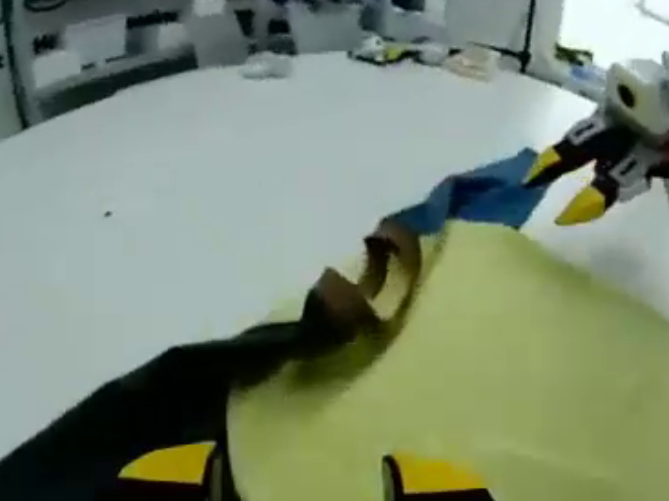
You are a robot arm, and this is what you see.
Work out how far the big white table located at x=81, y=214 is from the camera's viewpoint.
[1] 359 millimetres
[2] 554 millimetres
[1]
Work out whether the brown strap located at x=354, y=294 or the spot at pixel x=221, y=332 is the more distant one.
[1] the brown strap located at x=354, y=294
[2] the spot at pixel x=221, y=332
[2]
Estimate the camera's range to the round yellow template located at x=518, y=376.
[1] 395 millimetres
[2] 234 millimetres
[2]
Can you tell me whether the spot at pixel x=299, y=28 or the spot at pixel x=498, y=177 is closer to the camera?
[1] the spot at pixel x=299, y=28
[2] the spot at pixel x=498, y=177
[2]
